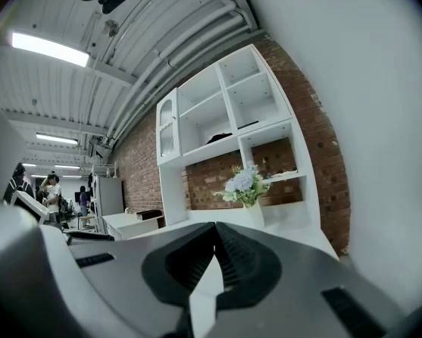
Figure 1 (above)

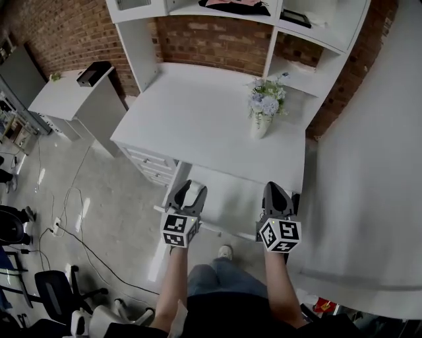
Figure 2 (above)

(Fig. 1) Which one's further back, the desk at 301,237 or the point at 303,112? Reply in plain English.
From the camera's viewpoint, the farther of the desk at 301,237 and the point at 303,112 is the point at 303,112.
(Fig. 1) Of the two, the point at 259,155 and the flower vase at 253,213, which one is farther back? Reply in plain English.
Ranking the point at 259,155 and the flower vase at 253,213 by depth, the farther comes out as the point at 259,155.
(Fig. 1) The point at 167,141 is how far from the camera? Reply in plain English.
The point at 167,141 sits 86.0 cm from the camera.
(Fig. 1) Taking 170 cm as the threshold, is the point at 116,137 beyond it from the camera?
yes
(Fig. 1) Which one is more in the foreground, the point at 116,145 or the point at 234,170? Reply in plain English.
From the camera's viewpoint, the closer of the point at 116,145 and the point at 234,170 is the point at 234,170.
